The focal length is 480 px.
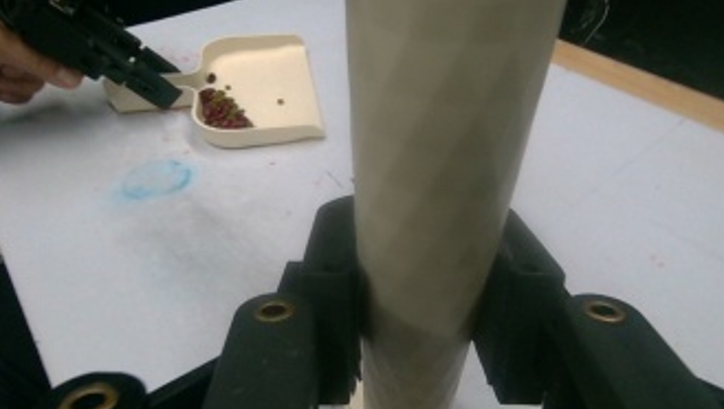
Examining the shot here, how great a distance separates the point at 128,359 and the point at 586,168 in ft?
1.095

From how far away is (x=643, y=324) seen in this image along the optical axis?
66 millimetres

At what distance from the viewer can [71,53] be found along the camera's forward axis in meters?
0.360

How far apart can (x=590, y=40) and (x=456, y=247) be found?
2.028m

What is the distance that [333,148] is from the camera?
0.386m

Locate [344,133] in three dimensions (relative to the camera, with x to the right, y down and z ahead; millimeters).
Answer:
(-14, -59, 402)

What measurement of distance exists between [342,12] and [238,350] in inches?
23.45

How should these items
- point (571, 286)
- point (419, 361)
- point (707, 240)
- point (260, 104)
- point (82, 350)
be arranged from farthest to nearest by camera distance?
point (260, 104), point (707, 240), point (571, 286), point (82, 350), point (419, 361)

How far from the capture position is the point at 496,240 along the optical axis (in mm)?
78

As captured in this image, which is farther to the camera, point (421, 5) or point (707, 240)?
point (707, 240)

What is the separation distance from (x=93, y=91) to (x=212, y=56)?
11.4cm

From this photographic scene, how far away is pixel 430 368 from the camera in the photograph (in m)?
0.090

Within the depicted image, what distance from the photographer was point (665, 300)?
0.884 feet

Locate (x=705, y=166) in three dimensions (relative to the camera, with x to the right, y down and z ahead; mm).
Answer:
(265, -30, 362)

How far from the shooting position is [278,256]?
0.985ft

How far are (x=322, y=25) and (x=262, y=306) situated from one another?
54.8 cm

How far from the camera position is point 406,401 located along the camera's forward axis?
0.320 ft

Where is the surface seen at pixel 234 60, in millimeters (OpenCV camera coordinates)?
(-130, -147, 496)

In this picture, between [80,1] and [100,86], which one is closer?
[80,1]

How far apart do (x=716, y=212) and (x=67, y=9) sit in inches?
19.12

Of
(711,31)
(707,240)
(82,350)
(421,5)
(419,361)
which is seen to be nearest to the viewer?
(421,5)

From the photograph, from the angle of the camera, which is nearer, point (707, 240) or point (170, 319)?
point (170, 319)

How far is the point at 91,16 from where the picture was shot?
39.4cm
